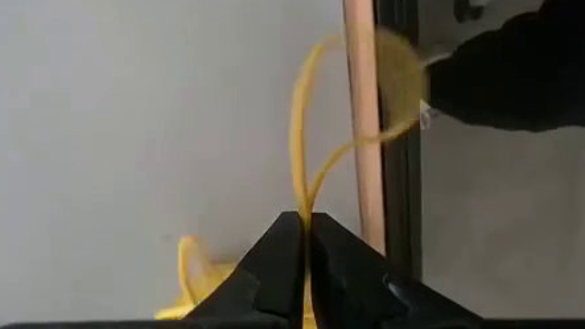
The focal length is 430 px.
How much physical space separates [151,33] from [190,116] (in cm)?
4.8

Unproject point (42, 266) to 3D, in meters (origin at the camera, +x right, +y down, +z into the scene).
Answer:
(-0.160, 0.065, 0.264)

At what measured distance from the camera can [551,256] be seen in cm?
115.2

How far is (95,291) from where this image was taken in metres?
0.270

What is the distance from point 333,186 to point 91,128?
0.464 ft

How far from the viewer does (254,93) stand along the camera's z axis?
230mm

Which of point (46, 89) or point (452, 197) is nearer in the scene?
point (46, 89)

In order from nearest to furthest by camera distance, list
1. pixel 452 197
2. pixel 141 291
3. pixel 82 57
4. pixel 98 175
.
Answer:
pixel 82 57
pixel 98 175
pixel 141 291
pixel 452 197

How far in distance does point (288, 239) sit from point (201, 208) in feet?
0.569

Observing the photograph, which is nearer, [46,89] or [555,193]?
[46,89]

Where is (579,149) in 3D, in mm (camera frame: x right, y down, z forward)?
(687, -35, 1066)

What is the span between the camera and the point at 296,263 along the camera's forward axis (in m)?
0.078

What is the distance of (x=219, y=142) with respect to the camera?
0.239 metres

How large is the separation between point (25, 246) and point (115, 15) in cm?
15.7

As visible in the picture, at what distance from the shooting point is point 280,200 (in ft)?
0.825

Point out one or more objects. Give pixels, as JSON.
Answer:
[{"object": "single yellow rubber band", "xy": [317, 116]}]

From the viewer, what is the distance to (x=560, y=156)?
1069mm

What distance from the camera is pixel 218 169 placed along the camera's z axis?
0.244 metres
